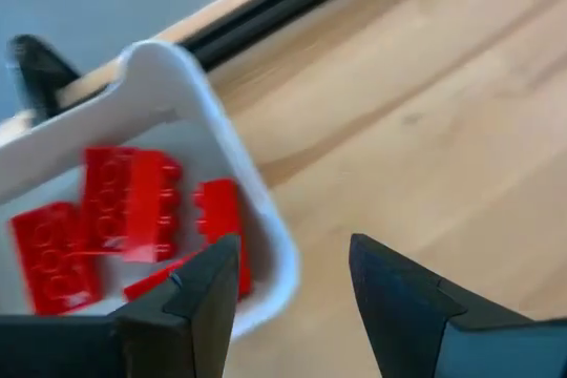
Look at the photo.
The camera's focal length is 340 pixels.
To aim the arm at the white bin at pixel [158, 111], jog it 8 centimetres left and 3 centimetres up.
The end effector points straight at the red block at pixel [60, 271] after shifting 13 centimetres left and 6 centimetres down.
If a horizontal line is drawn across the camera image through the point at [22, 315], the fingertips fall above it.
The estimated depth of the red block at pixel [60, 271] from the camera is 20 centimetres.
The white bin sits 22 centimetres from the camera.
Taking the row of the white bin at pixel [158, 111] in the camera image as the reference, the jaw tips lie below it.
